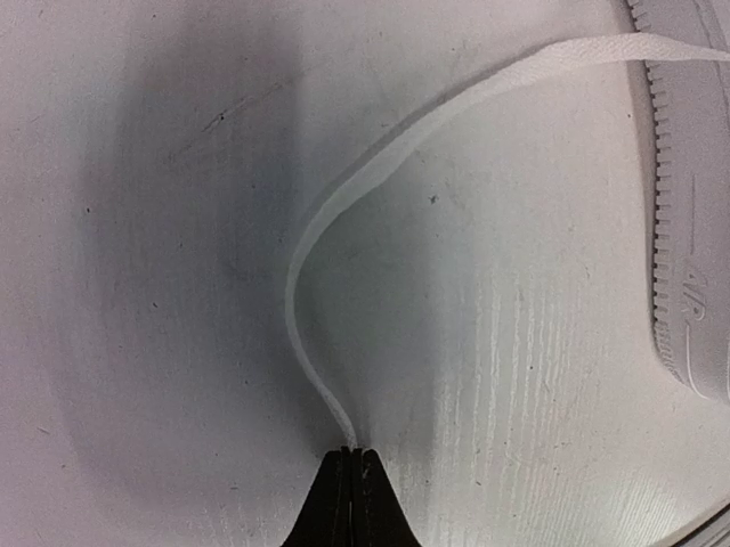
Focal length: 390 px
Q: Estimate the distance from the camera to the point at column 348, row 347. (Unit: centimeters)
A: 9.3 cm
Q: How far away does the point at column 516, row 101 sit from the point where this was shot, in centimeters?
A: 9.2 cm
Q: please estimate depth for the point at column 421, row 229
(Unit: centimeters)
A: 9.3 cm
